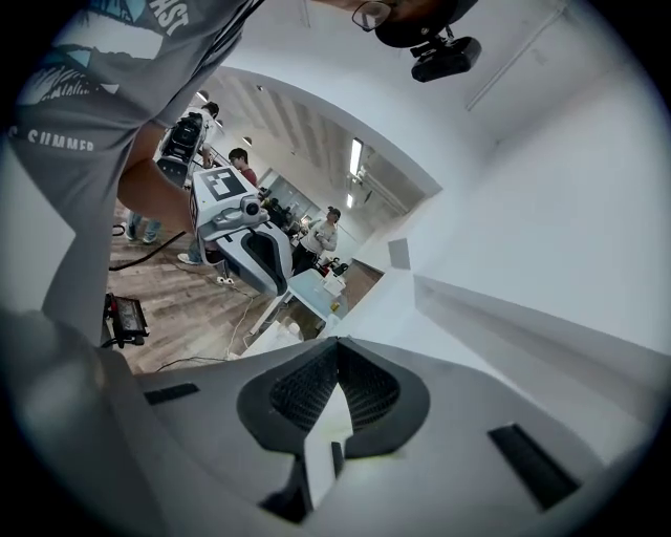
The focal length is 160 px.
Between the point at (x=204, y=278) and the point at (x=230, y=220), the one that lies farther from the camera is the point at (x=204, y=278).
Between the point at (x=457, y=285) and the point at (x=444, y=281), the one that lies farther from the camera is the point at (x=444, y=281).
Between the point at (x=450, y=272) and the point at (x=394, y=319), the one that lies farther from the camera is the point at (x=394, y=319).
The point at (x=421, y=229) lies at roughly 896mm from the camera.
